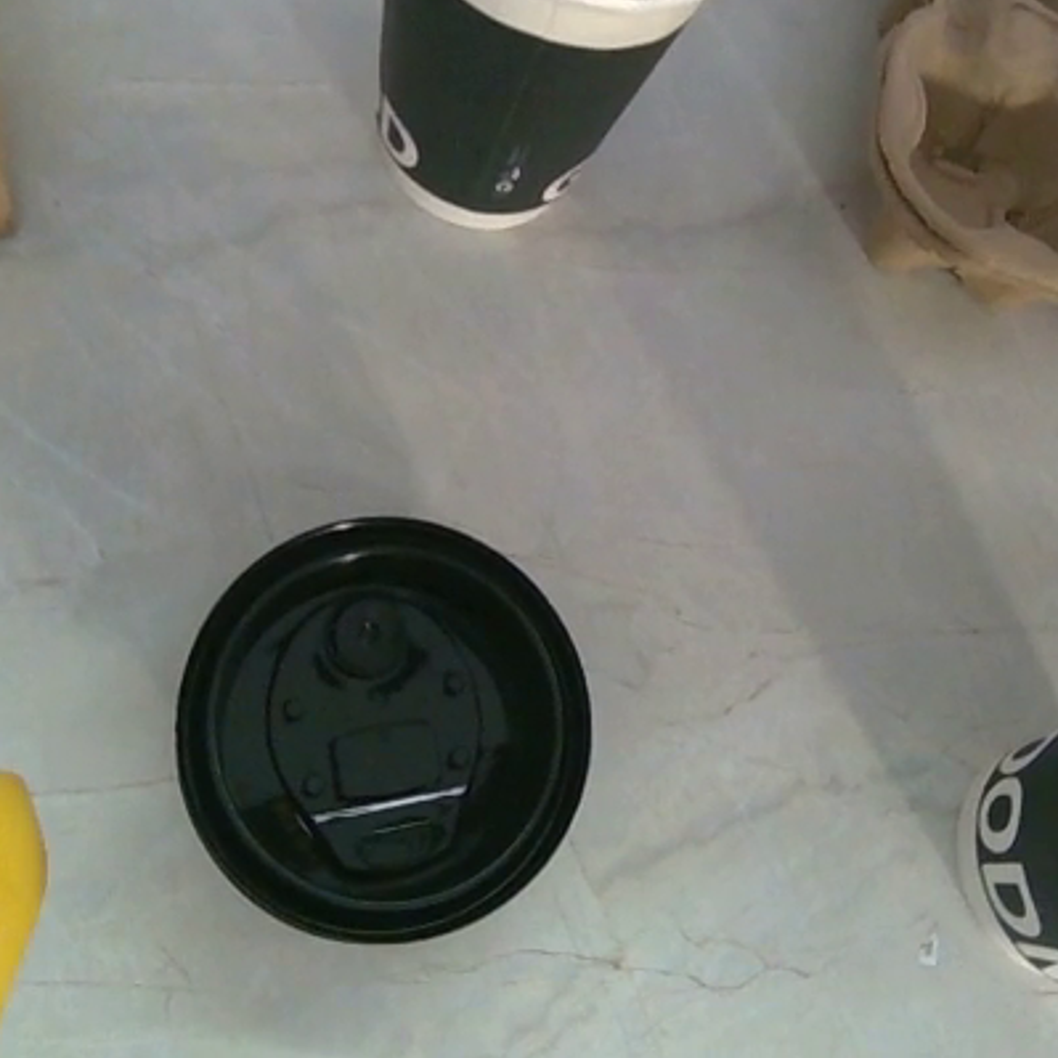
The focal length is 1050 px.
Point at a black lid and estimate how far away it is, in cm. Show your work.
Position in the image: (385, 725)
Edges: (384, 521), (384, 940)
Span in pixels = 940 - 521 = 419 px
True span: about 8.8 cm
Distance = focal length * true span / span in pixels = 1050 * 8.8 / 419 = 22.1 cm
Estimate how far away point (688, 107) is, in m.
0.365
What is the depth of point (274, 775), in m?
0.225
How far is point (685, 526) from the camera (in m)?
0.301
